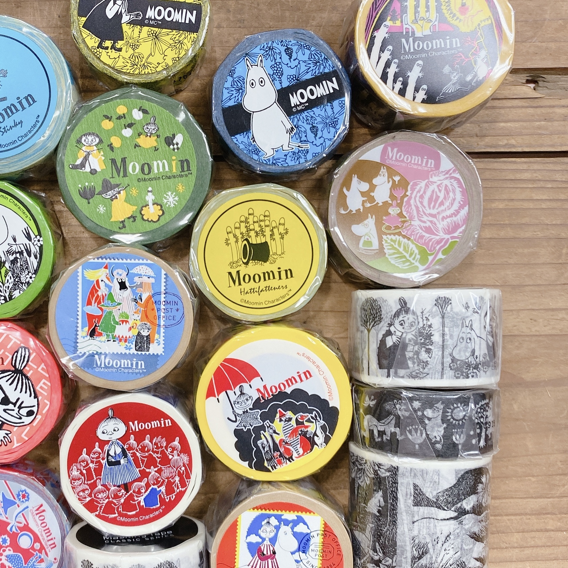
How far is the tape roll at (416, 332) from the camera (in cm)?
25.0
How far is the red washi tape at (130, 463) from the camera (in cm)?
26.0
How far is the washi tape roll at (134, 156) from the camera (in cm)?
26.6
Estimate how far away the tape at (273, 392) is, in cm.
26.7
